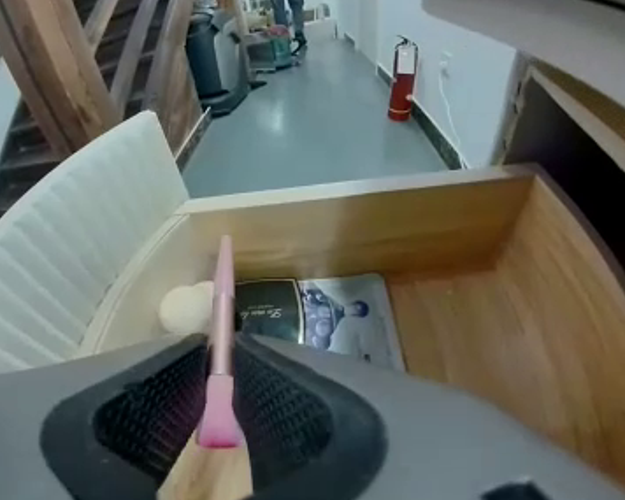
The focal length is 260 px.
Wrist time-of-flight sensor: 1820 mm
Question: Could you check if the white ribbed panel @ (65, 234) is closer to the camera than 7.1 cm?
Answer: no

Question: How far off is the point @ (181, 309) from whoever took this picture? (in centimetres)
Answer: about 15.7 cm

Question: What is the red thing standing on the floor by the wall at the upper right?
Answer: It is a fire extinguisher.

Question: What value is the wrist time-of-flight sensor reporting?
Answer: 1820 mm

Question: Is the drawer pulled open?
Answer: Yes, the drawer is open and you can see inside it.

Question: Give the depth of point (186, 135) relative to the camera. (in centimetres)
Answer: about 133.6 cm

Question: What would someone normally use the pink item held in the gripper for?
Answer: Applying makeup

